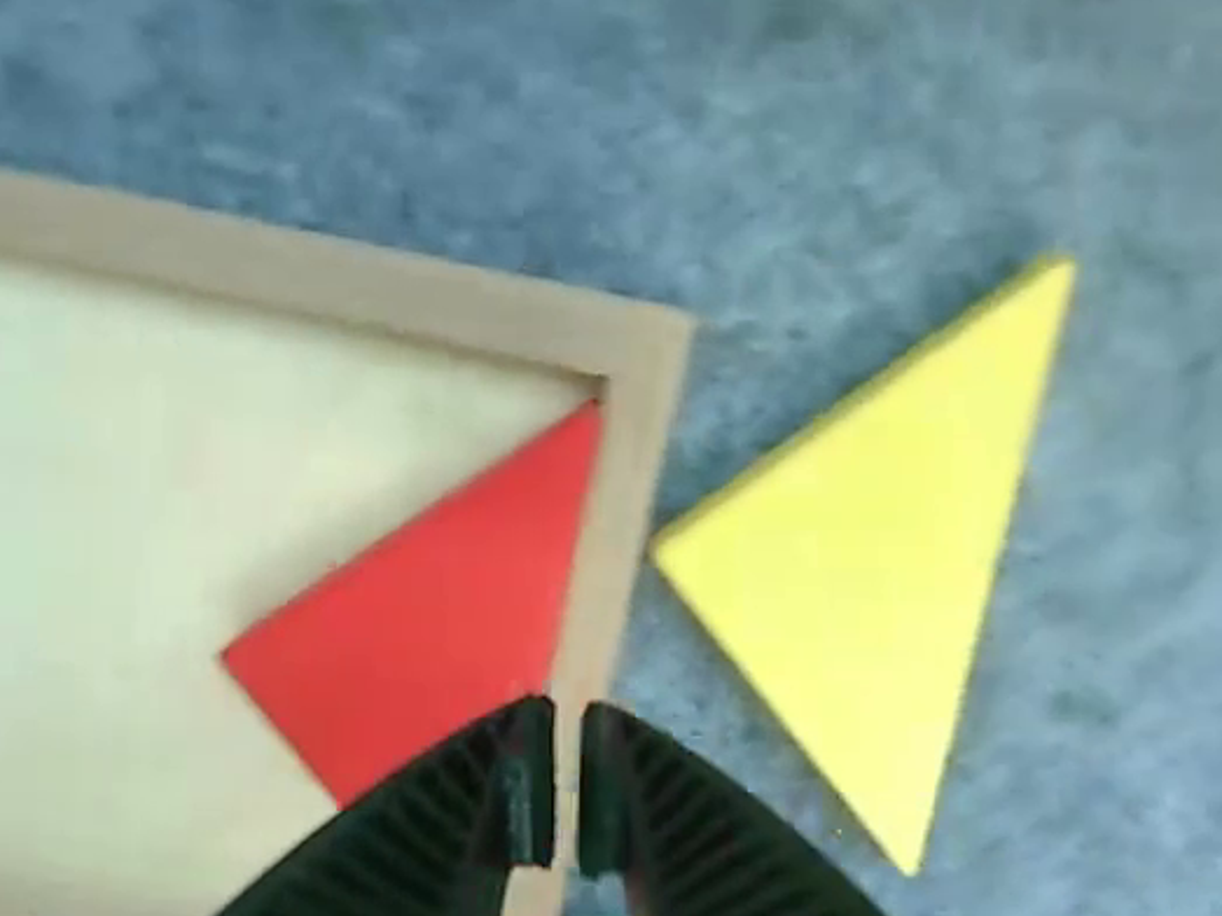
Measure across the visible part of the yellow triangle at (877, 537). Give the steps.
Real size ≈ 4.2 cm
Edge pixels: (712, 495), (997, 569)
Size in the image = sqrt((997 - 712)^2 + (569 - 495)^2) = 294 px
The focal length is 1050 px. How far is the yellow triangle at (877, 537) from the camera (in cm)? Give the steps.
Distance = focal length * real size / size in the image = 1050 * 4.2 / 294 = 15.0 cm
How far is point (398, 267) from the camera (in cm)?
13.8
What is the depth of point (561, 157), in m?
0.142
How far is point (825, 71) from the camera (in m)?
0.138
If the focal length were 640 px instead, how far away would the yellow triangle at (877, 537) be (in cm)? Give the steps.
Distance = focal length * real size / size in the image = 640 * 4.2 / 294 = 9.1 cm
